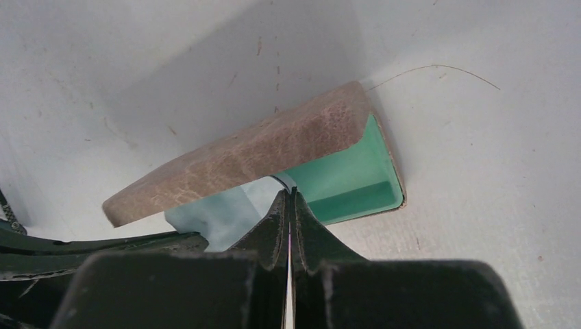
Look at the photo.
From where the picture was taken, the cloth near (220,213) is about 19.8 centimeters away.
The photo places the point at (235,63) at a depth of 20.6 centimeters.
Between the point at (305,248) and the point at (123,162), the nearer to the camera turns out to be the point at (305,248).
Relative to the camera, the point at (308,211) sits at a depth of 11.3 centimeters.
